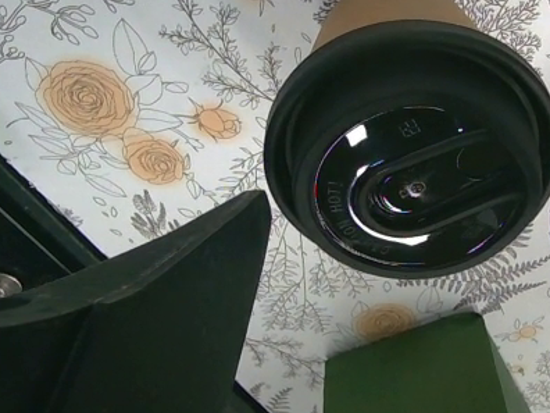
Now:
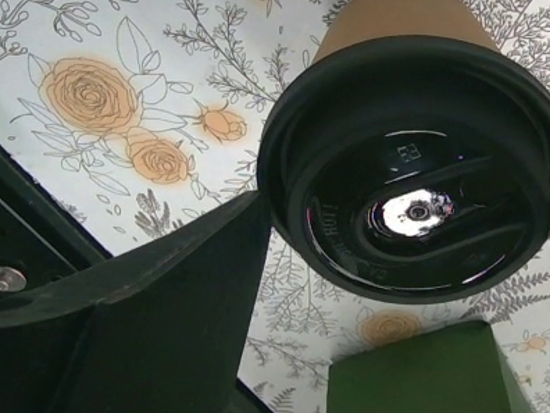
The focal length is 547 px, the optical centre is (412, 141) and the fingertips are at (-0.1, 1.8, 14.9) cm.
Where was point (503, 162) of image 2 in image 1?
[497, 133]
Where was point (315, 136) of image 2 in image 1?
[318, 115]
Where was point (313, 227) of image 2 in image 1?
[319, 204]
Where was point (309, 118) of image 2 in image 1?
[313, 101]
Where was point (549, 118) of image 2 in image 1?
[537, 96]
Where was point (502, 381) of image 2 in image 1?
[495, 372]
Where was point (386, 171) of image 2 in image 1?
[388, 147]
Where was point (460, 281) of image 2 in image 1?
[460, 254]
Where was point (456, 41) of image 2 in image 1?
[448, 24]
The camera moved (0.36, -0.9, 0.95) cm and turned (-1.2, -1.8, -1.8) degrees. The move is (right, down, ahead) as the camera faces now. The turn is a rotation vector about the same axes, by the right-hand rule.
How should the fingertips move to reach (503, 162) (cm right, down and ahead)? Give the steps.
In image 1: (497, 133)
Lens distortion: small
Corrected for the turn = (497, 133) rotated by (1.2, 1.8, 1.8) degrees = (515, 124)
Disparity in y = 124 − 162 = -38 px
Pixels from centre = 124 − 141 = -17 px
Depth = (focal length × move down − pixels from centre × move ahead) / disparity = (547 × (-0.9) − (-17) × 0.95) / (-38) = (-492.3 − (-16.15)) / (-38) = -476.15 / (-38) = 12.5 cm
Right of the camera = (x − centre x) × depth / focal length = (503 − 412) × 12.5 / 547 = 2.1 cm
Down from the camera = (y − centre y) × depth / focal length = (162 − 141) × 12.5 / 547 = 0.5 cm
From the fingertips = (right, down, depth) − fingertips = (2.1, 0.5, 12.5) − (-0.1, 1.8, 14.9) = (2.2, -1.3, -2.4) cm
Would closing now pinch that exact spot? no
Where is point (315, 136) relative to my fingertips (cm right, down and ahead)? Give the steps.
In image 1: (318, 115)
Lens distortion: small
Corrected for the turn = (318, 115) rotated by (1.2, 1.8, 1.8) degrees = (337, 101)
Disparity in y = 101 − 136 = -35 px
Pixels from centre = 101 − 141 = -40 px
Depth = (focal length × move down − pixels from centre × move ahead) / disparity = (547 × (-0.9) − (-40) × 0.95) / (-35) = (-492.3 − (-38)) / (-35) = -454.3 / (-35) = 13.0 cm
Right of the camera = (x − centre x) × depth / focal length = (315 − 412) × 13.0 / 547 = -2.3 cm
Down from the camera = (y − centre y) × depth / focal length = (136 − 141) × 13.0 / 547 = -0.1 cm
From the fingertips = (right, down, depth) − fingertips = (-2.3, -0.1, 13.0) − (-0.1, 1.8, 14.9) = (-2.2, -1.9, -1.9) cm
Would closing now pinch that exact spot? no
